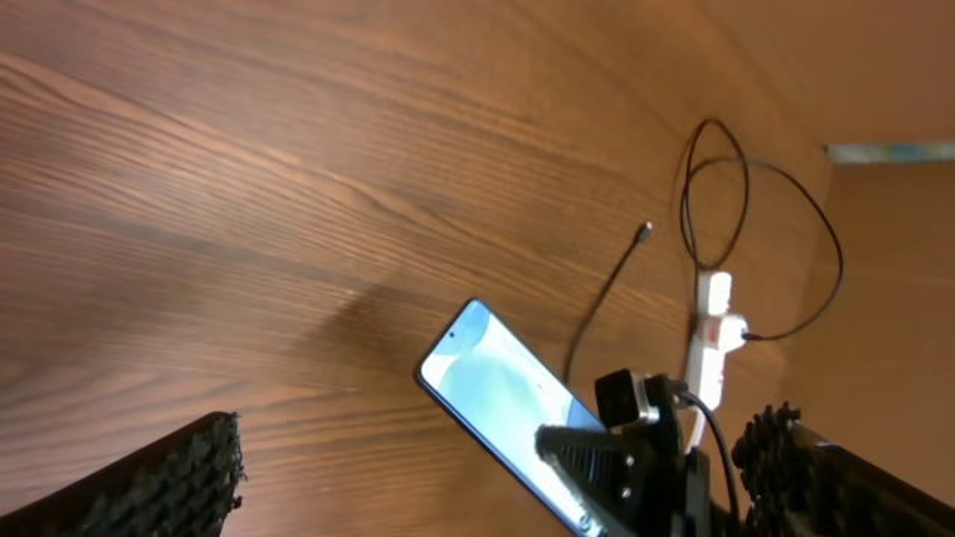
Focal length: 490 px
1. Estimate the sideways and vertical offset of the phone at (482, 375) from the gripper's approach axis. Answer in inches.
right: 0.1 inches and down: 4.6 inches
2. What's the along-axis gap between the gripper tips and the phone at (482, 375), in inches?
6.7 inches
